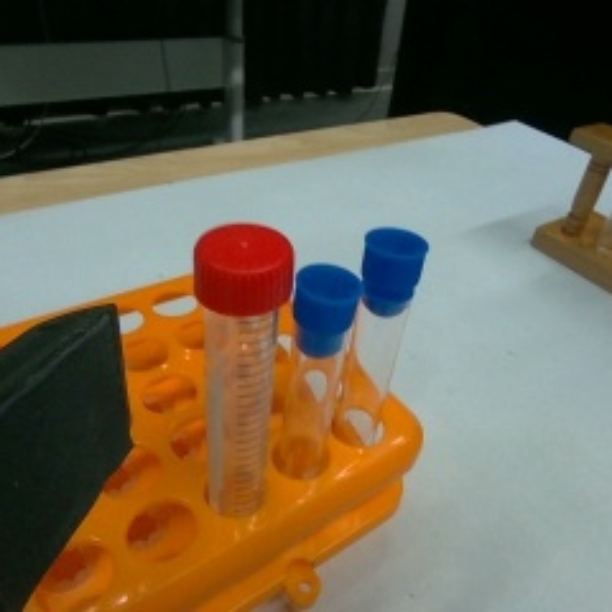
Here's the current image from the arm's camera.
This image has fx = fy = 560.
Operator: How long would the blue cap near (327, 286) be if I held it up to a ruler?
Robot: ~0.9 in
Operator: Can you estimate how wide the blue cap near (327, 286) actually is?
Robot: ~0.6 in
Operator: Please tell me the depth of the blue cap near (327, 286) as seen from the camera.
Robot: ~5.2 in
